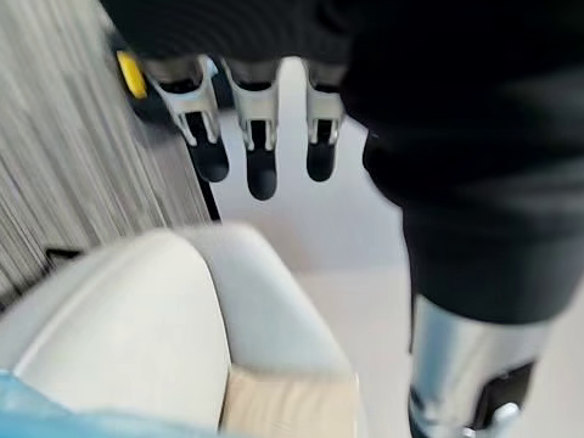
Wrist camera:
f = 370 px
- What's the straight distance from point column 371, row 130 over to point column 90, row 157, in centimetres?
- Around 113.7 centimetres.
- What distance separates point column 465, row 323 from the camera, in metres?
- Around 0.062 metres.
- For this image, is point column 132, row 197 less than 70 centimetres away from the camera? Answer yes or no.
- No.
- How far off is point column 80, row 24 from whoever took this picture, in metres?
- Around 1.107 metres.
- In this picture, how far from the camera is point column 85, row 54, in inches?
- Around 43.6 inches.
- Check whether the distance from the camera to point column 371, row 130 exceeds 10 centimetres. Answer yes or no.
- No.
